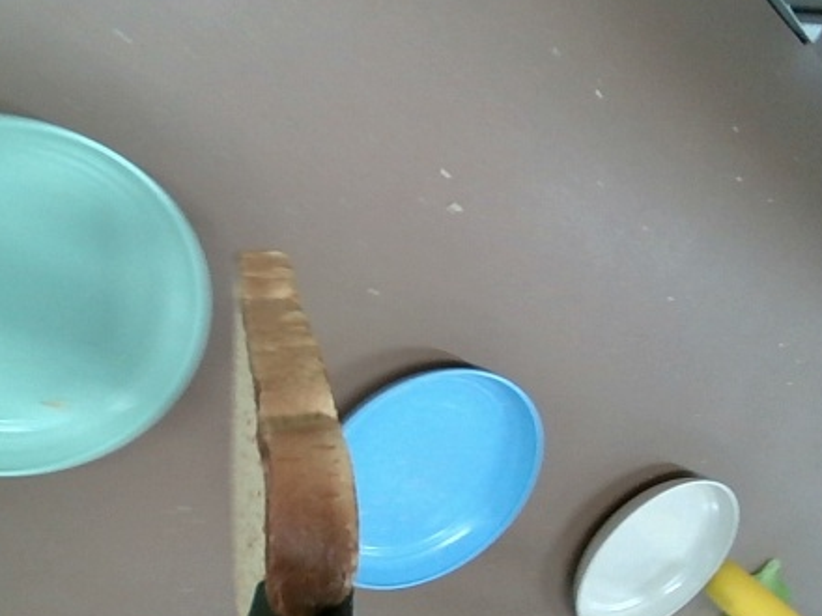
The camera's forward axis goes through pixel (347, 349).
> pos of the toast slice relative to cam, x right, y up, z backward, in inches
(-0.4, -0.8, -5.4)
